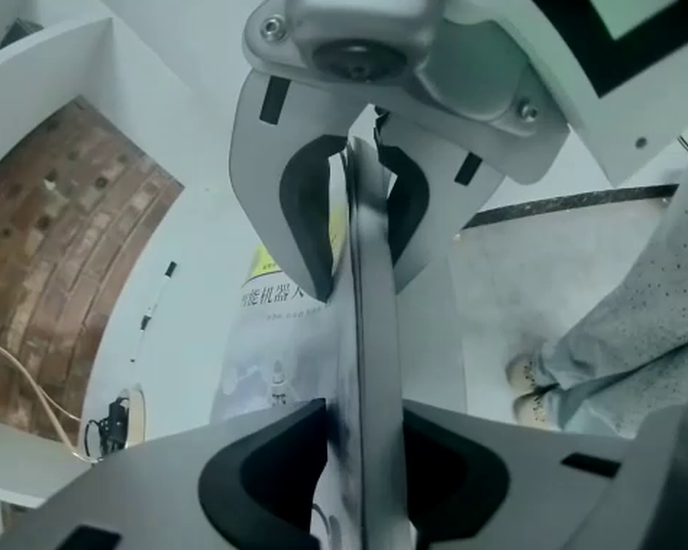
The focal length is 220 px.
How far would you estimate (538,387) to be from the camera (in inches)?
24.52

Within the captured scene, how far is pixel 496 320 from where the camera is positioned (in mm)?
831

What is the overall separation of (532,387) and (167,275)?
1.241 m

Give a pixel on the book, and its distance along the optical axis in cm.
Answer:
(370, 404), 5.7 cm

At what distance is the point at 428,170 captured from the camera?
8.2 cm

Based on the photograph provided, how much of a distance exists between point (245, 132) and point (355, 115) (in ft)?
0.142

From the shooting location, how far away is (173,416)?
190 mm

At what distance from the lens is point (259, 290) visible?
168 millimetres

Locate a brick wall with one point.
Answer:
(41, 259)

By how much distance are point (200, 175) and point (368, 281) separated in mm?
659

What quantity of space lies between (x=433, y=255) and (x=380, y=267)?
0.039 m

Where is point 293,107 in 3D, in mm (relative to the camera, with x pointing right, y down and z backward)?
(-19, -62, -70)

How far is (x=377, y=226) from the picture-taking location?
0.362 ft

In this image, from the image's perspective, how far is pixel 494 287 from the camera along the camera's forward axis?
0.896 meters

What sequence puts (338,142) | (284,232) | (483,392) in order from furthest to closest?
(483,392), (284,232), (338,142)

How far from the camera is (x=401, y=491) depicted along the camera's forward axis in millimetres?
44

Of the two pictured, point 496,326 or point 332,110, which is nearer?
point 332,110

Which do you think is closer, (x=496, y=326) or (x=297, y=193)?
(x=297, y=193)

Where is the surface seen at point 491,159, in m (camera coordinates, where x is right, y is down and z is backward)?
(0.057, -0.046, -0.072)
